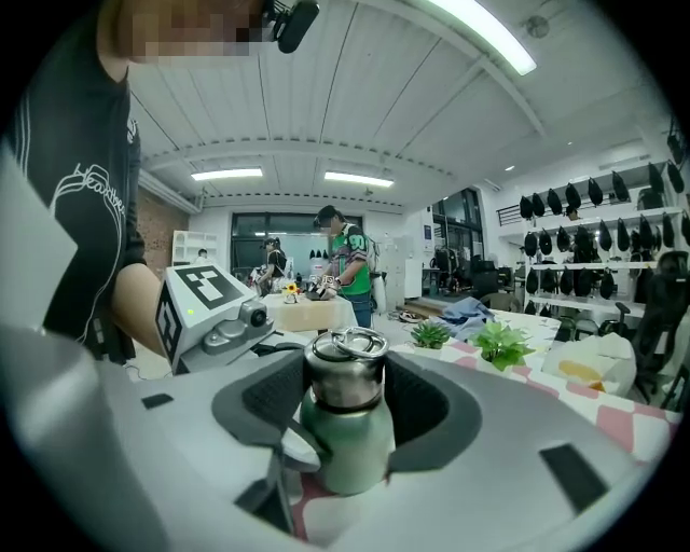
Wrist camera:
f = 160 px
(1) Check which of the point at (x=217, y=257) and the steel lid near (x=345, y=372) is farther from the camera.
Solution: point at (x=217, y=257)
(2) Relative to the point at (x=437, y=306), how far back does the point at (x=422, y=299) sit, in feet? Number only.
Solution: 3
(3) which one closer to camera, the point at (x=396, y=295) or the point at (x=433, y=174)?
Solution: point at (x=433, y=174)
